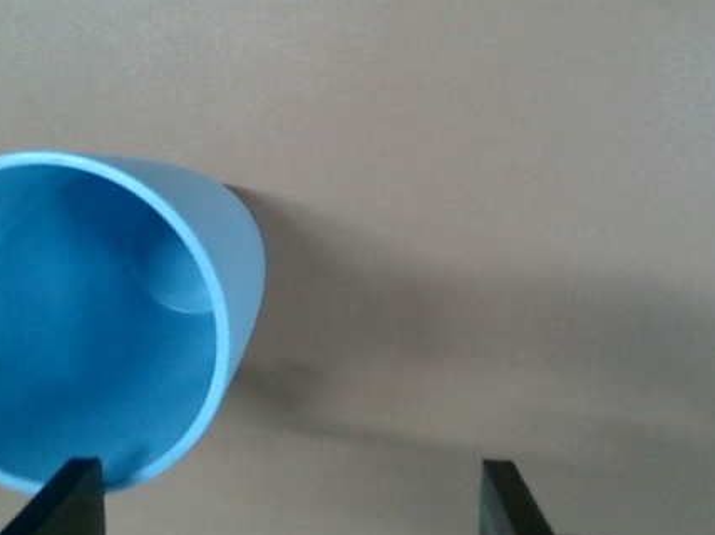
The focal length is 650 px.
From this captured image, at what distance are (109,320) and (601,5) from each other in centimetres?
20.0

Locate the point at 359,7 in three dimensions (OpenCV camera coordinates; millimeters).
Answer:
(1, -92, 224)

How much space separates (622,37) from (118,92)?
181 mm

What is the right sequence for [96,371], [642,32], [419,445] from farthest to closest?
1. [419,445]
2. [642,32]
3. [96,371]

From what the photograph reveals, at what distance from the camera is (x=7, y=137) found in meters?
0.24

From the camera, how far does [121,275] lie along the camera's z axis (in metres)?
0.23

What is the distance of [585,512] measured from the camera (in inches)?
10.19

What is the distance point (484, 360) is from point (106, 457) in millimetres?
140

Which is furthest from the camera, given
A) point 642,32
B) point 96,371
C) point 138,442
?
point 642,32

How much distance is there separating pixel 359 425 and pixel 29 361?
125mm

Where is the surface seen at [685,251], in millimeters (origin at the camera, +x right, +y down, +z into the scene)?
(119, -6, 237)

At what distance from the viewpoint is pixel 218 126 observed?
23.4 centimetres

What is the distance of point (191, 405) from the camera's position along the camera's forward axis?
0.595ft

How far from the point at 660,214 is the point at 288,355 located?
146mm

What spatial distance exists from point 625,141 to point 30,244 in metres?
0.20

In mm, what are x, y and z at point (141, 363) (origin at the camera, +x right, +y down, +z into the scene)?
(-71, 32, 213)

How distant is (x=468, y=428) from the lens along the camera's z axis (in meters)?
0.25

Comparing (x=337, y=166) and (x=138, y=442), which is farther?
(x=337, y=166)

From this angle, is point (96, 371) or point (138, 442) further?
point (96, 371)

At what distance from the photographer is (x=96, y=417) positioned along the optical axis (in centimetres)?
18.0

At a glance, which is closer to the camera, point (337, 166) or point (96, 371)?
point (96, 371)

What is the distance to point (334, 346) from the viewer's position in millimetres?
249

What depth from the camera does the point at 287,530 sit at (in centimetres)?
26.5
